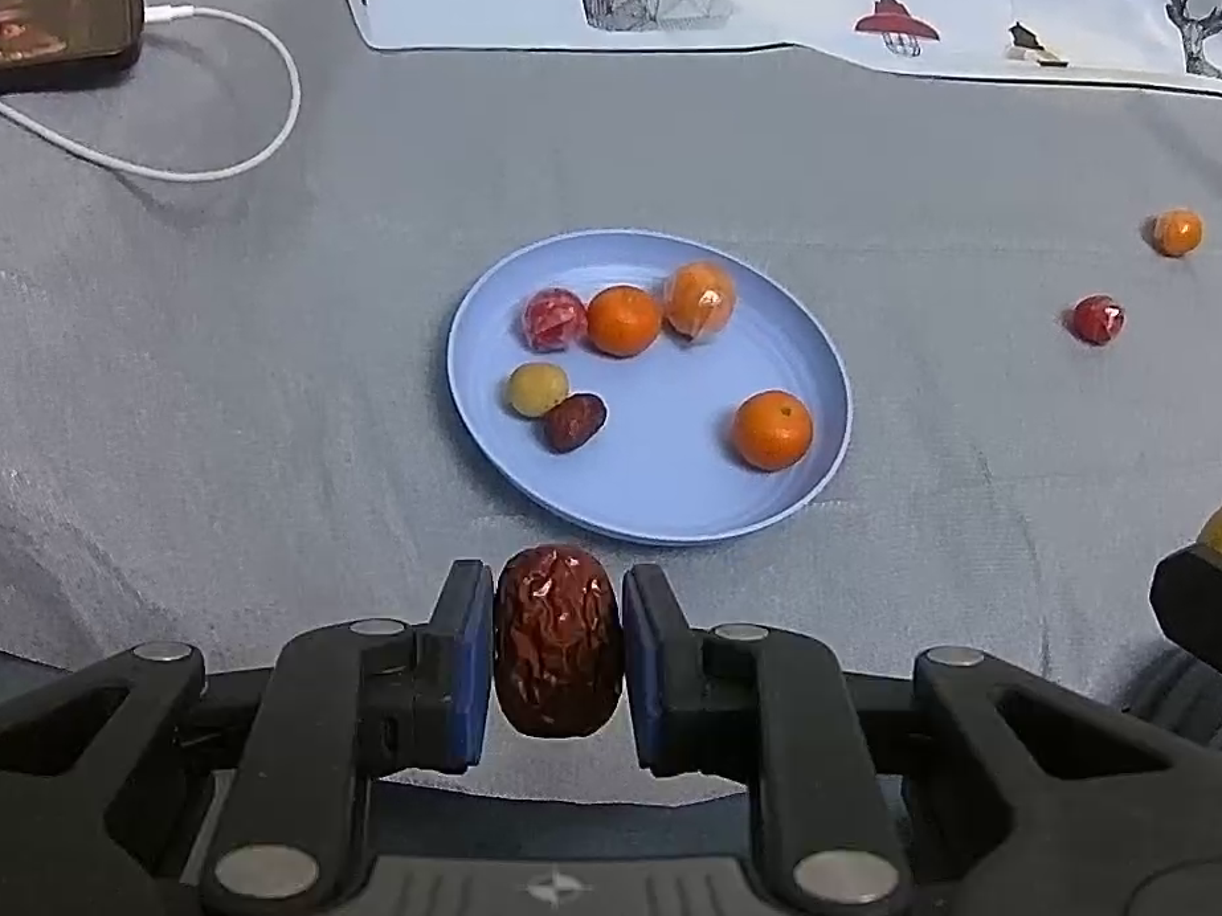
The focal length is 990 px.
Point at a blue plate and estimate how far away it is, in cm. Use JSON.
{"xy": [673, 491], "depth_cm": 44.4}
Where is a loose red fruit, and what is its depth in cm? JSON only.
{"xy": [1096, 319], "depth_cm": 53.9}
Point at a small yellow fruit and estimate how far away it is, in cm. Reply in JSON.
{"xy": [536, 388], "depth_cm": 45.3}
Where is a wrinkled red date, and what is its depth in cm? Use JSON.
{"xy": [556, 657], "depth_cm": 12.7}
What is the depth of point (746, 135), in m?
0.65
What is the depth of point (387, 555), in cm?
38.4
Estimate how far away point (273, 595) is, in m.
0.31
